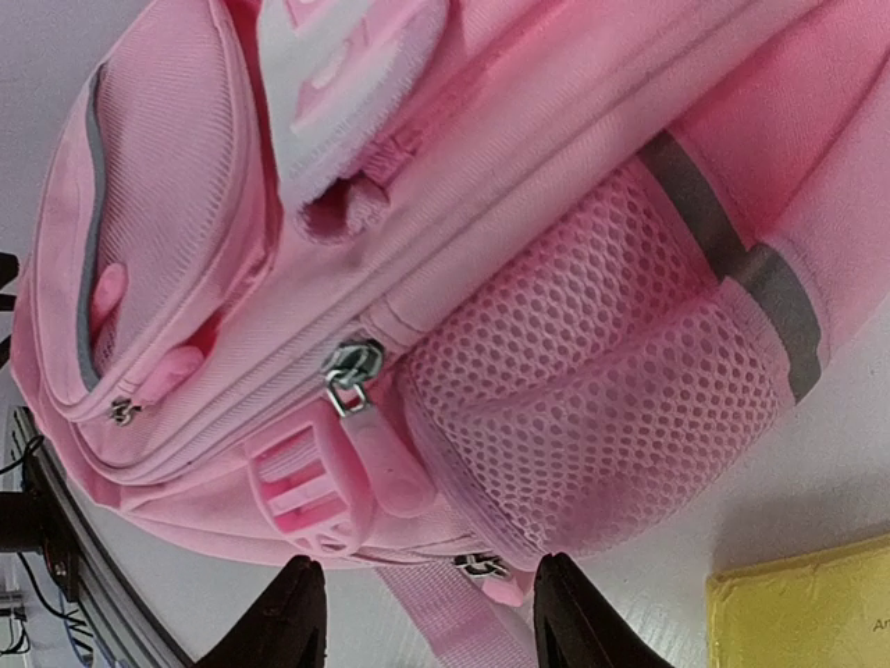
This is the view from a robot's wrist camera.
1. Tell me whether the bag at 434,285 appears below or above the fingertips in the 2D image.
Above.
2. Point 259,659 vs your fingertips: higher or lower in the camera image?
Lower.
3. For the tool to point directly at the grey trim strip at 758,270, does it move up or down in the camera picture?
Up.
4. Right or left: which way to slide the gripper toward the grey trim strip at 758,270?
Right.
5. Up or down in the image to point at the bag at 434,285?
Up.
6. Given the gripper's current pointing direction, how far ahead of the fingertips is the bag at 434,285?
29 millimetres.
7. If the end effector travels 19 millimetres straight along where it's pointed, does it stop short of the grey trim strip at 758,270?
No.
